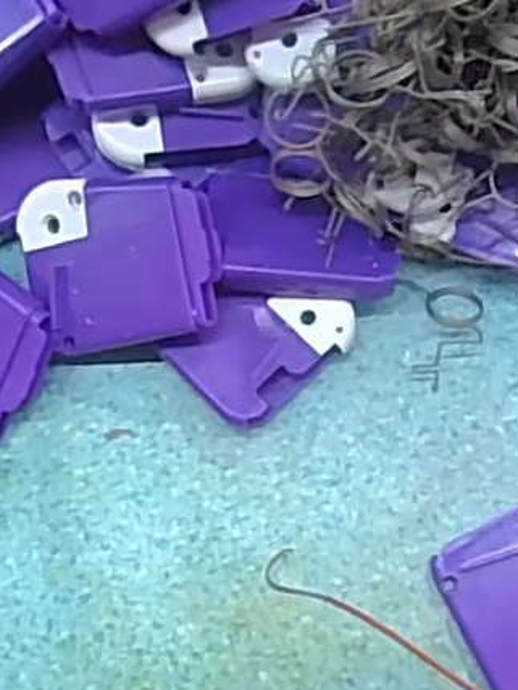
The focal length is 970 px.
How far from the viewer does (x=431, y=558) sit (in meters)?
0.291

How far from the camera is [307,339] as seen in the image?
29.7 cm

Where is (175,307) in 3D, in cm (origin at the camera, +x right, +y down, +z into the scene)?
(-2.4, -1.1, 28.5)

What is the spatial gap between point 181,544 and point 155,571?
1.1 centimetres

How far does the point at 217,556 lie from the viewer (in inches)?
11.79

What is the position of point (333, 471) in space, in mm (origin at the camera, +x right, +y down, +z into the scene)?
(23, 39, 302)

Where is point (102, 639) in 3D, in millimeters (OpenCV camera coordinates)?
(-45, 86, 295)

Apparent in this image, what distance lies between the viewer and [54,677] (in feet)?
0.968

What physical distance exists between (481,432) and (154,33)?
0.156 meters

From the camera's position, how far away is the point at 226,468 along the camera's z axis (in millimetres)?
305

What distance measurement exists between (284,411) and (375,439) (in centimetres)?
3.0

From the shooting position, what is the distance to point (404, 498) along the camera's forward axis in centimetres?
29.9

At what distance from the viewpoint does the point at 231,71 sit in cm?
29.6

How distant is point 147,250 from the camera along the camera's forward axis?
0.950ft

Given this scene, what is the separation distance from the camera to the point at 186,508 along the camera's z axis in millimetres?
303

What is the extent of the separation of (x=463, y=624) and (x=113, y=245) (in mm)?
152

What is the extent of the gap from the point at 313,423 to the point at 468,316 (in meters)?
0.060

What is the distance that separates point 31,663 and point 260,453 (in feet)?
0.295
